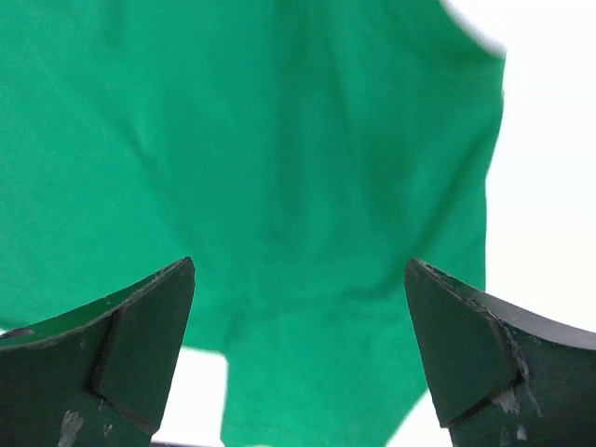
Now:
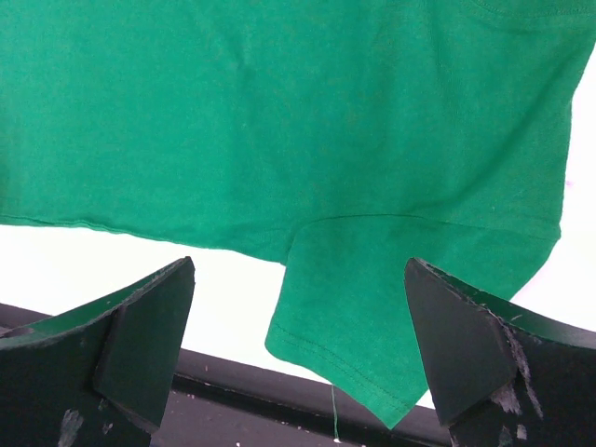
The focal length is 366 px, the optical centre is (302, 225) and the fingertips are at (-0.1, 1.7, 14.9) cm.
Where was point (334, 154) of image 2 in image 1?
[255, 245]
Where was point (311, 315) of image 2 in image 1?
[260, 402]
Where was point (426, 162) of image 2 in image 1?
[352, 251]
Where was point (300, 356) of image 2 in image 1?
[256, 437]
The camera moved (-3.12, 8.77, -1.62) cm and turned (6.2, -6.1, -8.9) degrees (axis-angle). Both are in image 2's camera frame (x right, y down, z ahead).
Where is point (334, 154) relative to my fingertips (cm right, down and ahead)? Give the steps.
Same point in image 1: (255, 245)
Lens distortion: small
Corrected for the turn = (255, 245) rotated by (-6.2, 6.1, 8.9) degrees = (288, 280)
Parallax in y = 280 - 154 = 126 px
Pixels from centre = 280 - 225 = 55 px
Depth = (focal length * move down - pixels from centre * move ahead) / parallax = (366 * 8.77 - 55 * (-1.62)) / 126 = (3209.82 - (-89.1)) / 126 = 3298.92 / 126 = 26.2 cm
Right of the camera = (x - centre x) * depth / focal length = (334 - 302) * 26.2 / 366 = 2.3 cm
Down from the camera = (y - centre y) * depth / focal length = (154 - 225) * 26.2 / 366 = -5.1 cm
Offset = (right, down, depth) - fingertips = (2.3, -5.1, 26.2) - (-0.1, 1.7, 14.9) = (2.4, -6.8, 11.3) cm
Is that point where the fingertips would close? no
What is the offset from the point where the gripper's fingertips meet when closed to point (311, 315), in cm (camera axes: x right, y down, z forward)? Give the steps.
Same point in image 1: (260, 402)
Lens distortion: small
Corrected for the turn = (260, 402) rotated by (-6.2, 6.1, 8.9) degrees = (266, 445)
Parallax in y = 445 - 315 = 130 px
Pixels from centre = 445 - 225 = 220 px
Depth = (focal length * move down - pixels from centre * move ahead) / parallax = (366 * 8.77 - 220 * (-1.62)) / 130 = (3209.82 - (-356.4)) / 130 = 3566.22 / 130 = 27.4 cm
Right of the camera = (x - centre x) * depth / focal length = (311 - 302) * 27.4 / 366 = 0.7 cm
Down from the camera = (y - centre y) * depth / focal length = (315 - 225) * 27.4 / 366 = 6.7 cm
Offset = (right, down, depth) - fingertips = (0.7, 6.7, 27.4) - (-0.1, 1.7, 14.9) = (0.8, 5.0, 12.5) cm
Is that point where the fingertips would close? no
